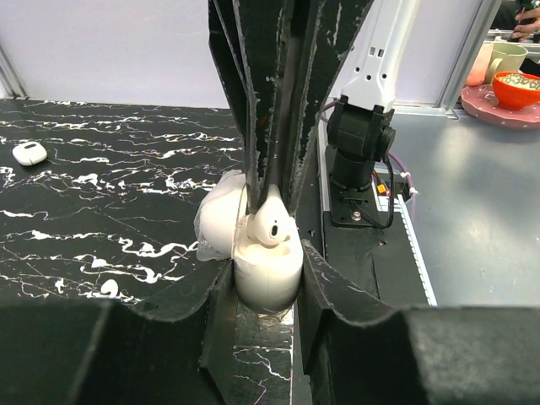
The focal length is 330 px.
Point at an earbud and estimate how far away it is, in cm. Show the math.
Pixel: (268, 224)
Edge pixels: (258, 242), (284, 204)
Size in the image = √((284 - 258)² + (242 - 204)²) = 46 px
True size ≈ 1.5 cm
Depth = focal length · true size / size in the image = 330 · 1.5 / 46 = 10.8 cm
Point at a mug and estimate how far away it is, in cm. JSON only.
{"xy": [509, 55], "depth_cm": 75.6}
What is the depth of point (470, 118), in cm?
72.1
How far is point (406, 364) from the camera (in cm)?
3.5
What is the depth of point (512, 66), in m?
0.773
